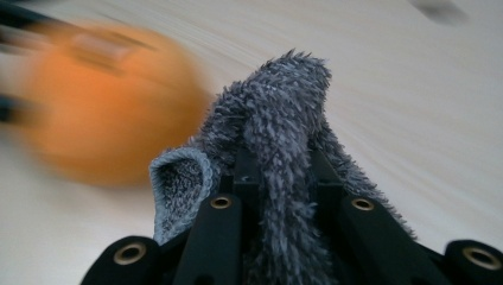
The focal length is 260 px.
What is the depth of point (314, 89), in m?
0.085
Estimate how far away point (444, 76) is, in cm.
26.9
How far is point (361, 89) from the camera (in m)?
0.267
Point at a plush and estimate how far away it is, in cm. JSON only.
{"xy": [118, 97], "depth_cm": 16.1}
